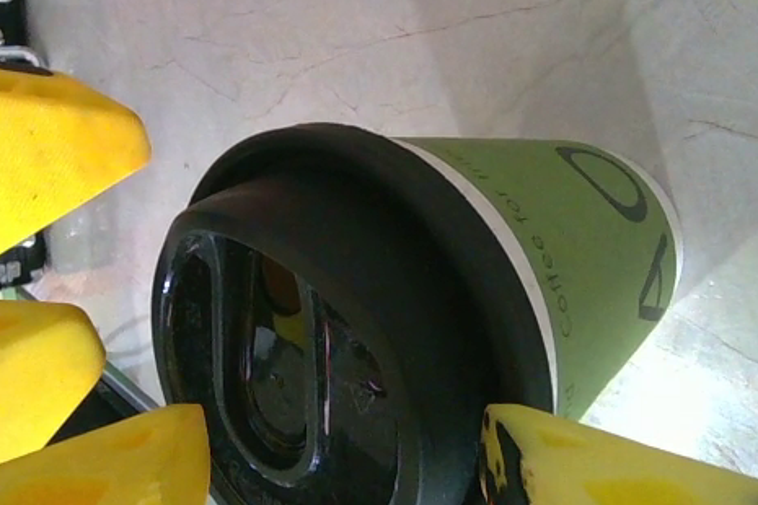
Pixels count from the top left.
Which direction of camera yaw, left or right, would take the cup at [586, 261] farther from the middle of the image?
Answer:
left
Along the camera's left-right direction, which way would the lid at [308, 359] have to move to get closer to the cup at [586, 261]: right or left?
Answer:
right
